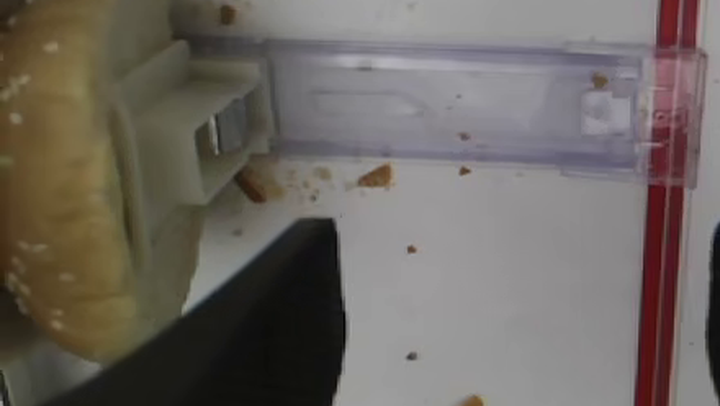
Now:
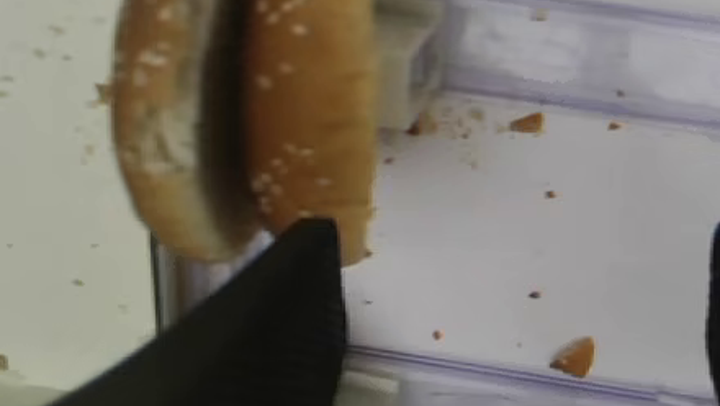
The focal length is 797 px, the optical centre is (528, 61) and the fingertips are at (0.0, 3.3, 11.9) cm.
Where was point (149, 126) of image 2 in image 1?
out of view
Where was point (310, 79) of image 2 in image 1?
[32, 170]
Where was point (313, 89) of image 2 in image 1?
[37, 180]
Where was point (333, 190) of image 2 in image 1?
[78, 285]
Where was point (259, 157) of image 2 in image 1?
[2, 257]
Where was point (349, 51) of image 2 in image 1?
[72, 135]
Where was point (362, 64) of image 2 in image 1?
[88, 148]
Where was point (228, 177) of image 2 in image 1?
out of view
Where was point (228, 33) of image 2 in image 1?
out of view
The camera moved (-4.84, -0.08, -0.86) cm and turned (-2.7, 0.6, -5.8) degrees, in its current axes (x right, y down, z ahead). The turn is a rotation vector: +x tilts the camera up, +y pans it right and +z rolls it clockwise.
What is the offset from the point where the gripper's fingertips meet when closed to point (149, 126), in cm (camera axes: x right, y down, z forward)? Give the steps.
Match in image 1: out of view, so can't triangulate
Estimated depth ≈ 14.1 cm
Right of the camera = (x − centre x) × depth / focal length = (149 − 528) × 14.1 / 797 = -6.7 cm
Down from the camera = (y − centre y) × depth / focal length = (126 − 61) × 14.1 / 797 = 1.1 cm
From the fingertips = (right, down, depth) − fingertips = (-6.7, 1.1, 14.1) − (0.0, 3.3, 11.9) = (-6.7, -2.2, 2.2) cm
Between the fingers? no
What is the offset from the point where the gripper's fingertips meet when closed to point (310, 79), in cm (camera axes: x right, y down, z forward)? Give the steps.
Match in image 1: (32, 170)
Lens distortion: small
With the camera's turn undone = (32, 170) rotated by (2.7, -0.6, 5.8) degrees = (16, 81)
Disparity in x = 16 − 310 = -294 px
Pixels from centre = 16 − 528 = -512 px
Depth = (focal length × move right − pixels from centre × move ahead) / disparity = (797 × (-4.84) − (-512) × (-0.86)) / (-294) = (-3857.48 − 440.32) / (-294) = -4297.8 / (-294) = 14.6 cm
Right of the camera = (x − centre x) × depth / focal length = (310 − 528) × 14.6 / 797 = -4.0 cm
Down from the camera = (y − centre y) × depth / focal length = (79 − 61) × 14.6 / 797 = 0.3 cm
From the fingertips = (right, down, depth) − fingertips = (-4.0, 0.3, 14.6) − (0.0, 3.3, 11.9) = (-4.0, -3.0, 2.7) cm
Between the fingers? no
